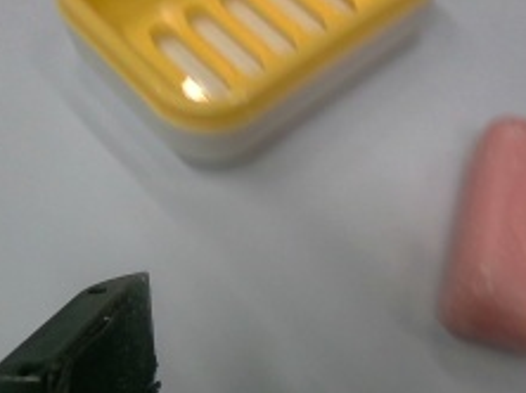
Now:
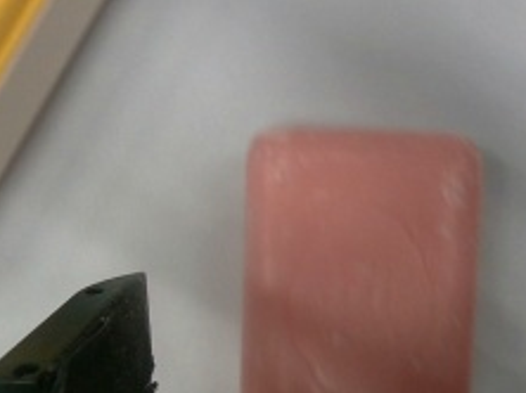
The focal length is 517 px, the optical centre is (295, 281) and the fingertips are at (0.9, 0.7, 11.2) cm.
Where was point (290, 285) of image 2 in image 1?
[512, 196]
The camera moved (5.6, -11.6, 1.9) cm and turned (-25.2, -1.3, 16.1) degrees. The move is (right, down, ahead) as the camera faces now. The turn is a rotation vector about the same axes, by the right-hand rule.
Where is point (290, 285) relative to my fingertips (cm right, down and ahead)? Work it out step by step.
Match in image 1: (512, 196)
Lens distortion: small
With the camera's turn undone = (512, 196) rotated by (25.2, 1.3, -16.1) degrees = (501, -155)
Disparity in y = -155 - 285 = -440 px
Pixels from centre = -155 - 281 = -436 px
Depth = (focal length × move down - pixels from centre × move ahead) / disparity = (517 × (-11.6) - (-436) × 1.9) / (-440) = (-5997.2 - (-828.4)) / (-440) = -5168.8 / (-440) = 11.7 cm
Right of the camera = (x - centre x) × depth / focal length = (290 - 295) × 11.7 / 517 = -0.1 cm
Down from the camera = (y - centre y) × depth / focal length = (285 - 281) × 11.7 / 517 = 0.1 cm
Offset = (right, down, depth) - fingertips = (-0.1, 0.1, 11.7) - (0.9, 0.7, 11.2) = (-1.0, -0.6, 0.5) cm
Between the fingers? maybe
